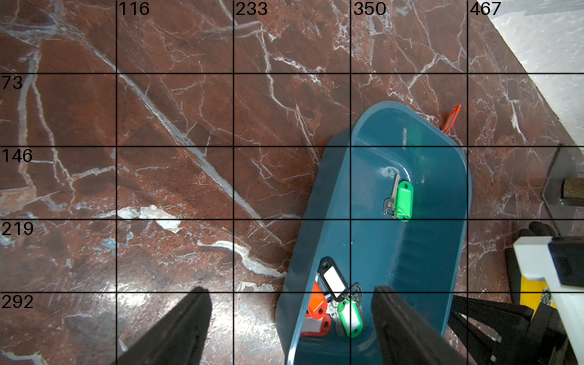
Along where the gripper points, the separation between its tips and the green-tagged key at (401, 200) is 15.9 centimetres.
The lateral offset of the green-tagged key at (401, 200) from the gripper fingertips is 14.1 centimetres right.
